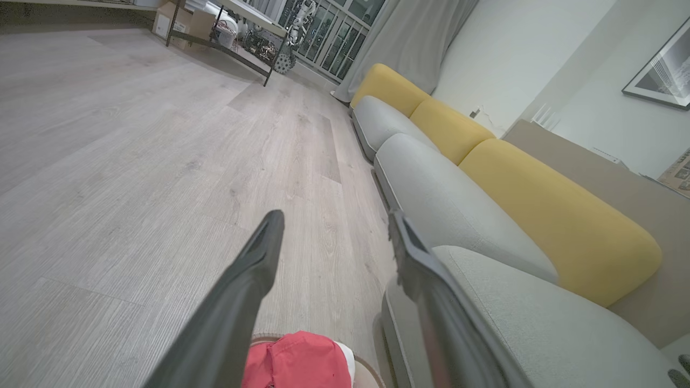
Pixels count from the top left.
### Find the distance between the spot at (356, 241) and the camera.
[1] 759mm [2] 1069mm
2

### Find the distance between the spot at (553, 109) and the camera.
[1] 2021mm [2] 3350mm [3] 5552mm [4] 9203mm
1

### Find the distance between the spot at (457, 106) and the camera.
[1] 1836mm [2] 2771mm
2

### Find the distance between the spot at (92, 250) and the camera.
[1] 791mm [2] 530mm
2

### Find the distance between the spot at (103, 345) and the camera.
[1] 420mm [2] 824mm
1

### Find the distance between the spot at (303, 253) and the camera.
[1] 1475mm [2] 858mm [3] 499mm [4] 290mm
2

